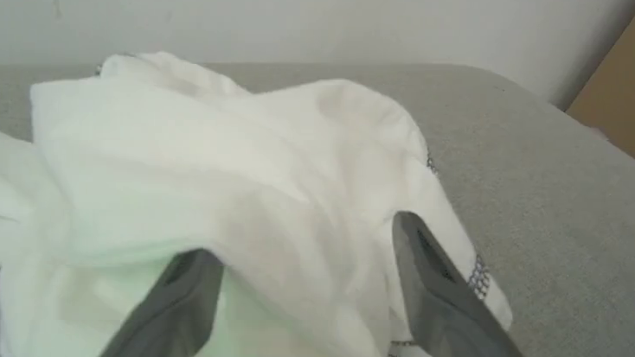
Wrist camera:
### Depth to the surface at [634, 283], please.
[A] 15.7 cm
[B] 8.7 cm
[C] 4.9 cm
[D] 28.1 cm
D

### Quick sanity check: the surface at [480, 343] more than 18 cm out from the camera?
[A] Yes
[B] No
B

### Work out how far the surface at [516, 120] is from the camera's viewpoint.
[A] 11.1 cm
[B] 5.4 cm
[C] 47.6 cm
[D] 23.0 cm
C

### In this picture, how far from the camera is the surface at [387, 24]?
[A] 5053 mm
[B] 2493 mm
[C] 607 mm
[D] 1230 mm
C

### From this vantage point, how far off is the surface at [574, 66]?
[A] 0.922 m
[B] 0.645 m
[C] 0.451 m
A

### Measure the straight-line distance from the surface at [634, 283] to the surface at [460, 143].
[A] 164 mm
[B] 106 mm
A

